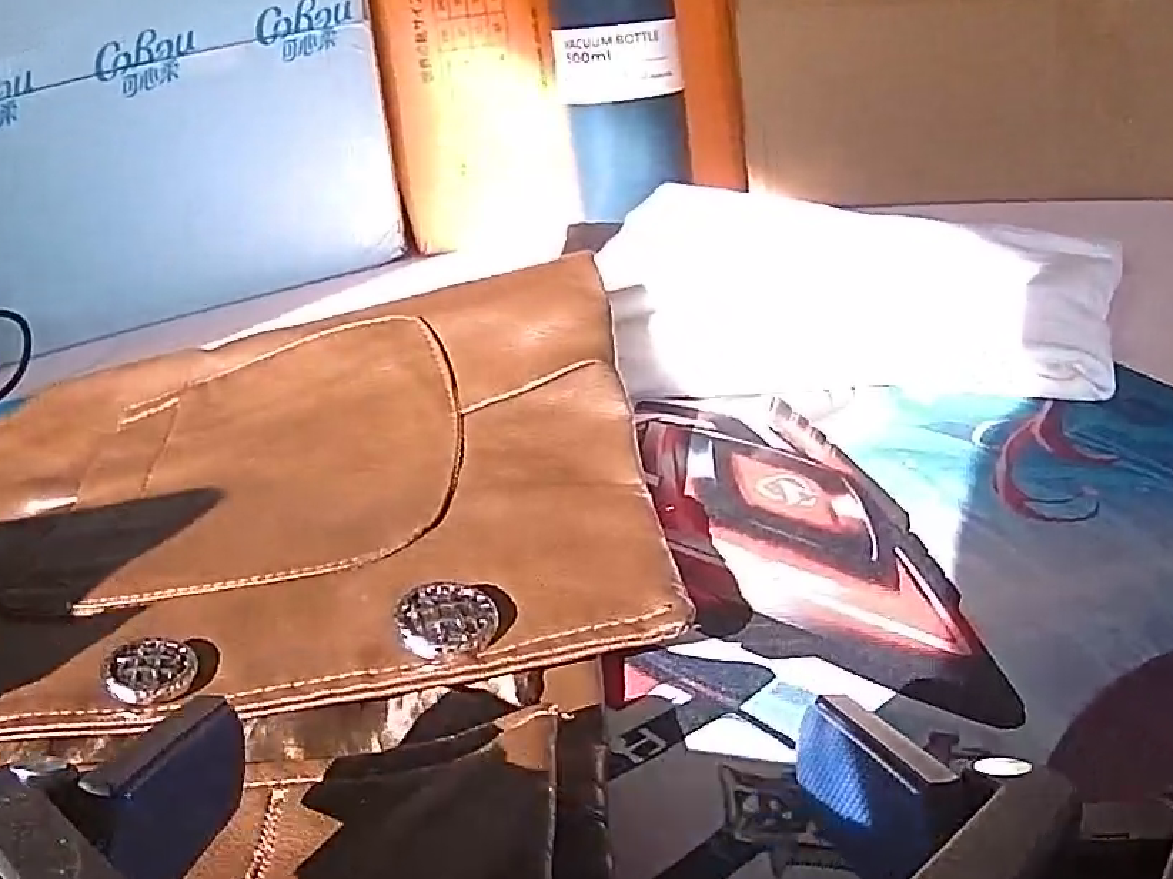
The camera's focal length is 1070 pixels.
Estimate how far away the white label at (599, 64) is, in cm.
53.9
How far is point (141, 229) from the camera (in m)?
0.53
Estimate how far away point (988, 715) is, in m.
0.17
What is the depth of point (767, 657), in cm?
20.0
